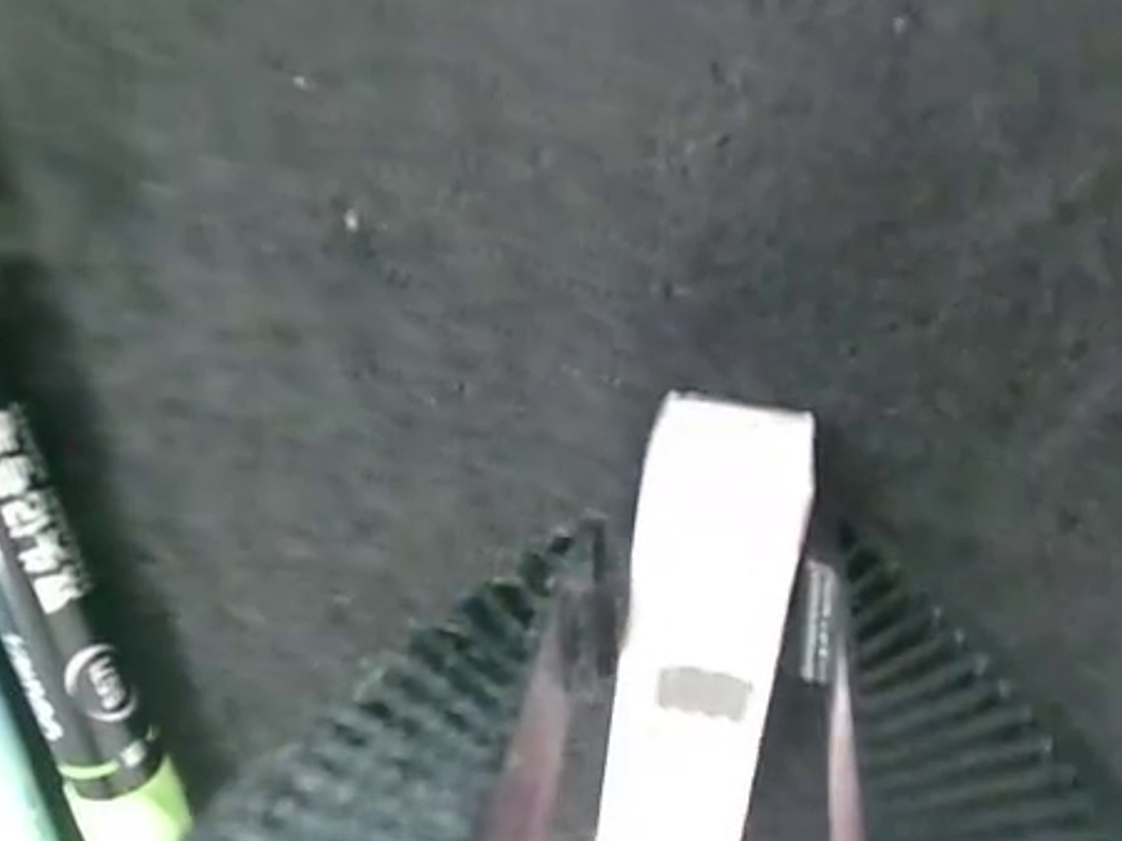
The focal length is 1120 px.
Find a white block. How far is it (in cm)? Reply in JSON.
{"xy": [705, 655], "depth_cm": 12.3}
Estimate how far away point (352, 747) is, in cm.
9.4
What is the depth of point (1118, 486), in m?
0.123
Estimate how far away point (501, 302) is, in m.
0.118
